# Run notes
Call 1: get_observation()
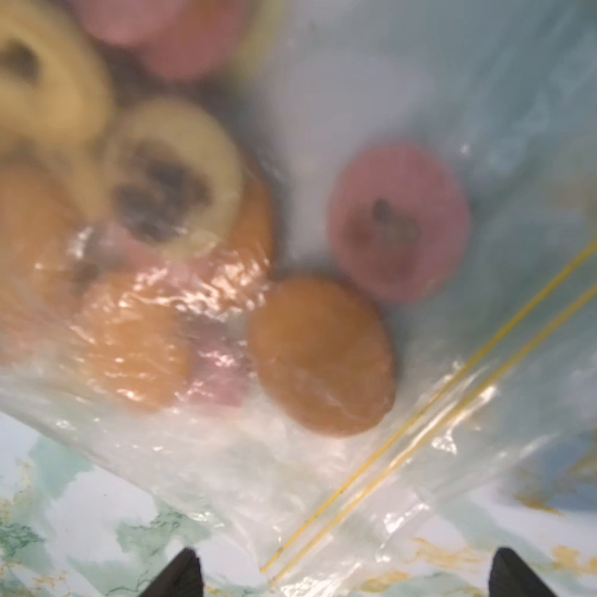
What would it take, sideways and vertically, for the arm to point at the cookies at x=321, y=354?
0.004 metres left and 0.039 metres up to line up with the cookies at x=321, y=354.
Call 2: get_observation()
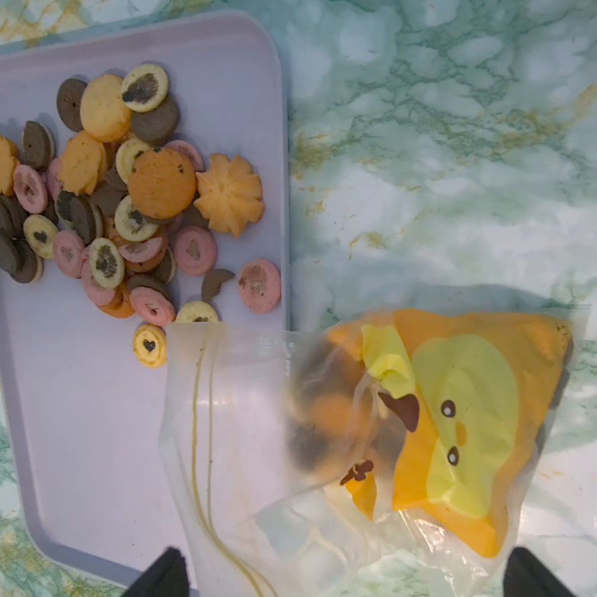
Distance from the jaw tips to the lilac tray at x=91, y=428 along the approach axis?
Approx. 0.193 metres.
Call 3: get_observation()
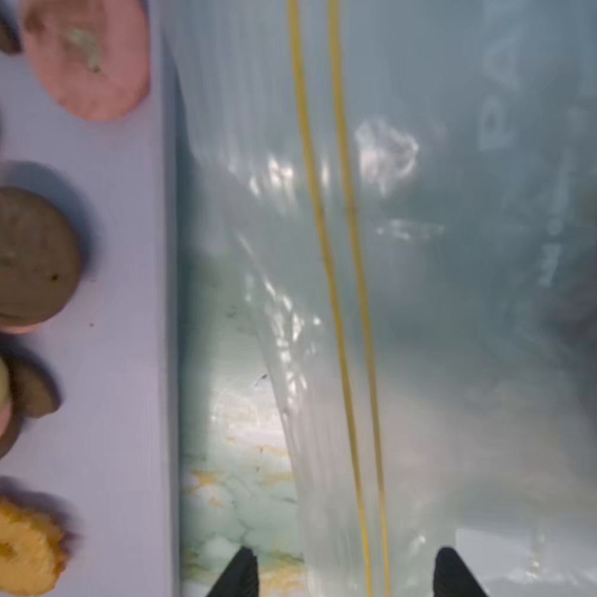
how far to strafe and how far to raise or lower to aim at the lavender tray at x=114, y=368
That's 0.073 metres left and 0.025 metres up.
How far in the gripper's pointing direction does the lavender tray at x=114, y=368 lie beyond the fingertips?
Estimated 0.048 metres.
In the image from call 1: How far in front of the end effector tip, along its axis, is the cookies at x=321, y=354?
The cookies at x=321, y=354: 0.031 metres.
